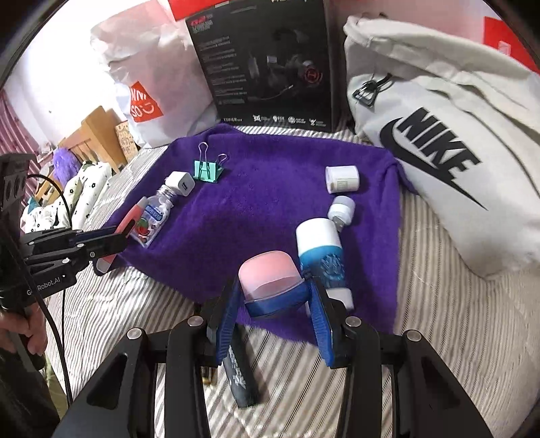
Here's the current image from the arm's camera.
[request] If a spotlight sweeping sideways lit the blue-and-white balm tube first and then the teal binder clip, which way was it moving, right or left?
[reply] left
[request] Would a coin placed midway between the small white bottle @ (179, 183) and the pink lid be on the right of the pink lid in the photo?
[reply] no
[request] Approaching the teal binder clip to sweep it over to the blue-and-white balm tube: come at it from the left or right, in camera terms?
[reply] left
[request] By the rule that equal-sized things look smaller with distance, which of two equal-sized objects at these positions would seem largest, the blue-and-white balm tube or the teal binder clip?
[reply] the blue-and-white balm tube
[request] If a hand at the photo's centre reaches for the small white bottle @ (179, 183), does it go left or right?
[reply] left
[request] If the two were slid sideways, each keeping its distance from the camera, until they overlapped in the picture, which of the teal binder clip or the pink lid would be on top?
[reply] the pink lid
